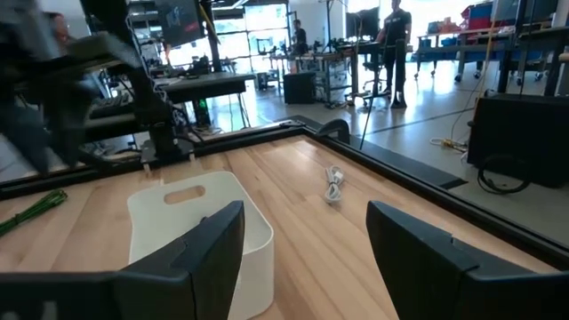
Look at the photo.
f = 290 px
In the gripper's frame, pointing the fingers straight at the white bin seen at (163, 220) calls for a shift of 18.4 centimetres left and 17.1 centimetres down.
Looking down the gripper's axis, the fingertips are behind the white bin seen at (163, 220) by 26.2 centimetres.
